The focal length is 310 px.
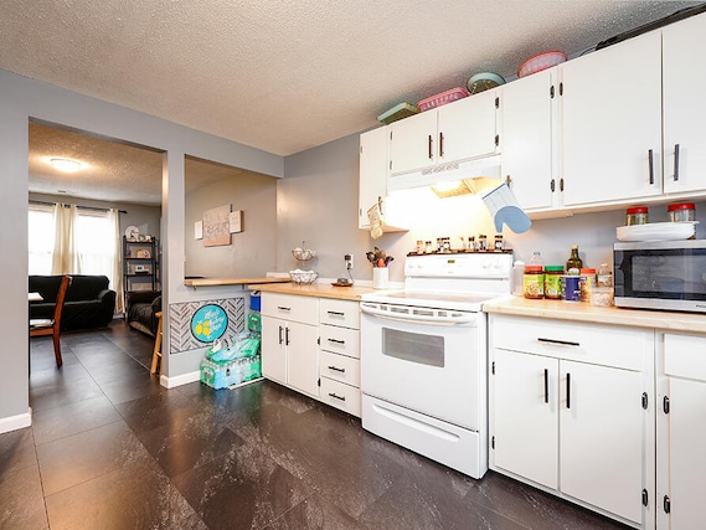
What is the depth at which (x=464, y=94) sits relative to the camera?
215 centimetres

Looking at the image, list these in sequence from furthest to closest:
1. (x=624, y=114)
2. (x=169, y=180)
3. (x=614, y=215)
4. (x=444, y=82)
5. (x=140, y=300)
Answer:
1. (x=140, y=300)
2. (x=169, y=180)
3. (x=444, y=82)
4. (x=614, y=215)
5. (x=624, y=114)

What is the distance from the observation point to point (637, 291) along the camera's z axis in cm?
146

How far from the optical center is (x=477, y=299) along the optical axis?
1.86 m

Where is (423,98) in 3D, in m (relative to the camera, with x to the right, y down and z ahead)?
(0.54, -1.29, 2.44)

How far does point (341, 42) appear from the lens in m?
1.81

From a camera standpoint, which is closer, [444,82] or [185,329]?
[444,82]

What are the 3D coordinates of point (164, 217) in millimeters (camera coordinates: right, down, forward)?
(-1717, -427, 2731)

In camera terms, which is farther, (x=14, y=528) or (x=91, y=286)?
(x=91, y=286)

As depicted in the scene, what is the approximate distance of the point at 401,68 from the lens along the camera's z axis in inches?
81.3

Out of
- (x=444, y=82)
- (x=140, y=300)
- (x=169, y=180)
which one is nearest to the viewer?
(x=444, y=82)

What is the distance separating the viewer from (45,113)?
2.12 meters

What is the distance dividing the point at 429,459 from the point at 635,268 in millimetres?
1411

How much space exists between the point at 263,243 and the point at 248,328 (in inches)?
50.1

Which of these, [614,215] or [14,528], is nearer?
[14,528]

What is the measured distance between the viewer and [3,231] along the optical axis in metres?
1.96

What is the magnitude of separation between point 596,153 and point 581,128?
0.49 feet

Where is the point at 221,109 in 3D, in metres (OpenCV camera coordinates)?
(-1.13, -1.32, 2.59)

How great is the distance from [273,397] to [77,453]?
1238 mm

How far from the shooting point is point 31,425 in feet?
6.65

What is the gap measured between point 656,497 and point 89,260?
7.95 metres

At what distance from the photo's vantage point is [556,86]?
1721mm

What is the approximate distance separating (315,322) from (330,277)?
949 millimetres
